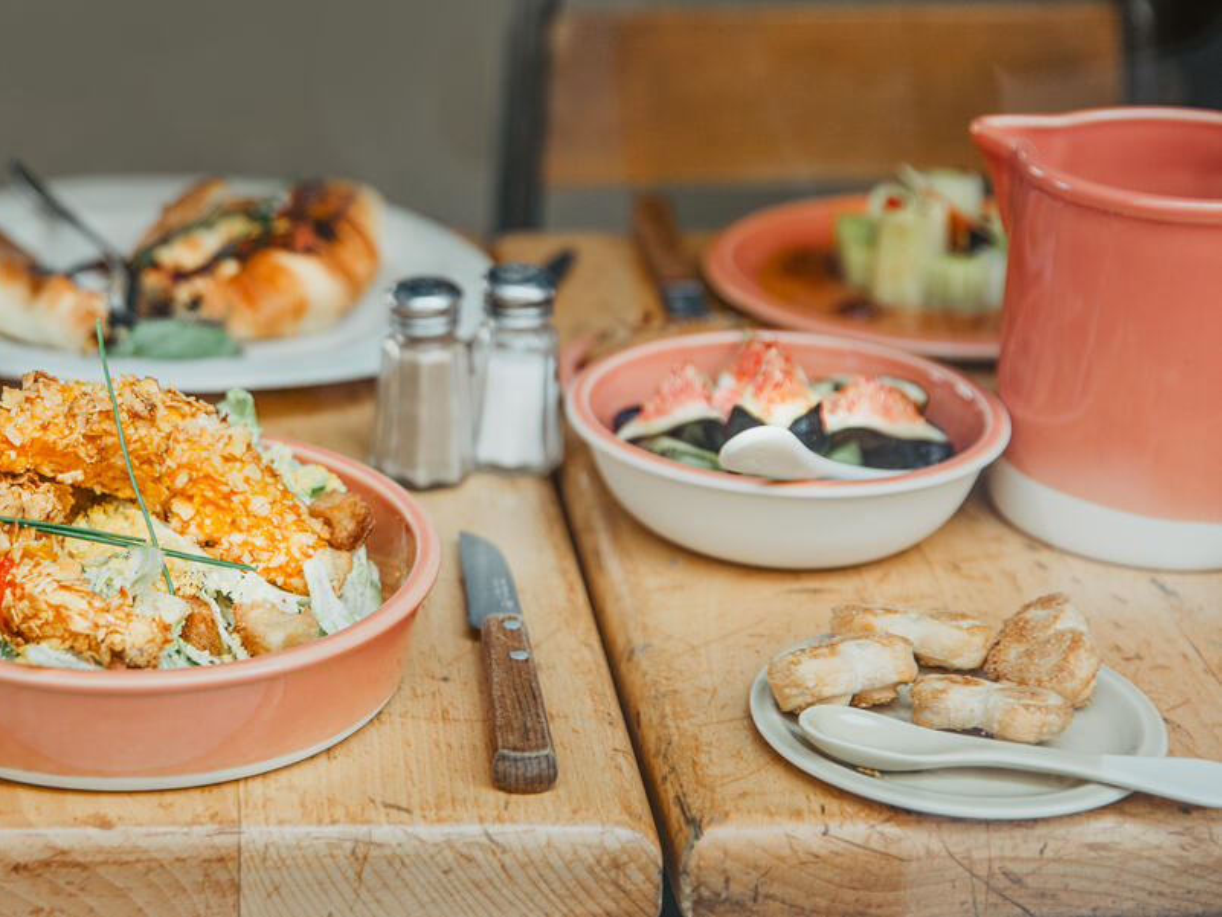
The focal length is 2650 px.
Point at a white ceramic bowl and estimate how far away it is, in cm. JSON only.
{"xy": [797, 502], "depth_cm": 103.5}
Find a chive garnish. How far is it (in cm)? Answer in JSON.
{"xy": [78, 533], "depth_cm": 93.3}
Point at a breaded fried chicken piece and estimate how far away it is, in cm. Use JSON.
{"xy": [165, 464], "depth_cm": 95.2}
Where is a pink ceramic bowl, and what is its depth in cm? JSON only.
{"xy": [119, 699], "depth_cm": 89.0}
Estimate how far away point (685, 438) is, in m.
1.10
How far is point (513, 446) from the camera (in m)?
1.18
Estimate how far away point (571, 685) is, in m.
1.00
